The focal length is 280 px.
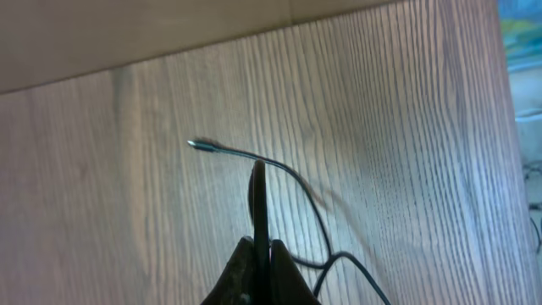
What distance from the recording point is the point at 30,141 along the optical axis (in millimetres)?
356

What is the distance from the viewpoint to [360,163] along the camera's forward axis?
29.4 centimetres

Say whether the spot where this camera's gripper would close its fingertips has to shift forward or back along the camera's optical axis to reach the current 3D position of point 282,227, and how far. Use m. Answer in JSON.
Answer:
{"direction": "forward", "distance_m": 0.214}

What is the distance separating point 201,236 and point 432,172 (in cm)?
26.5

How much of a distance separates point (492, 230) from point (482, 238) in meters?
0.013

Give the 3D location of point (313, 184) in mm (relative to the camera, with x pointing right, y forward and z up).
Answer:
(49, 302, -36)

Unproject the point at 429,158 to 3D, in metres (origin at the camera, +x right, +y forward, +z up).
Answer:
(0.167, 0.283, -0.008)

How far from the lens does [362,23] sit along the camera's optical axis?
289 millimetres

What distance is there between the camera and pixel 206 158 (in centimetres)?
32.0

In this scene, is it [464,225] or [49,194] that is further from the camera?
[49,194]

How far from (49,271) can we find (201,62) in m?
0.338

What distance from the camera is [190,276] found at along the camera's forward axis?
0.327m

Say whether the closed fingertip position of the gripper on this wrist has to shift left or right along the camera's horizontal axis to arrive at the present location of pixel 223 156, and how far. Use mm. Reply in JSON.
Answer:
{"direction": "left", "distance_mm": 51}

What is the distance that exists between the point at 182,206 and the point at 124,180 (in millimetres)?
81

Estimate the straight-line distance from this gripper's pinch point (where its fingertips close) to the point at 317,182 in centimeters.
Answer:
21.3

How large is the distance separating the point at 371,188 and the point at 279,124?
0.120m

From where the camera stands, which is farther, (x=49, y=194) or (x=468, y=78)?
(x=49, y=194)

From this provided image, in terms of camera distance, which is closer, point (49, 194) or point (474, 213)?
point (474, 213)

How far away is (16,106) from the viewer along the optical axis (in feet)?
1.173

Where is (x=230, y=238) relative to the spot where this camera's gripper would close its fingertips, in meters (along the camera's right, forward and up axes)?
(-0.044, 0.223, -0.066)

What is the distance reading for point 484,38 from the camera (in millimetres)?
272

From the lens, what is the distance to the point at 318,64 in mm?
297

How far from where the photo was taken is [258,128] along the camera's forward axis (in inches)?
12.17

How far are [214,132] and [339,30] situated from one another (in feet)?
0.578

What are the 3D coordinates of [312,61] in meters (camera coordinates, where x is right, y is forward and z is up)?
(0.048, 0.298, 0.097)
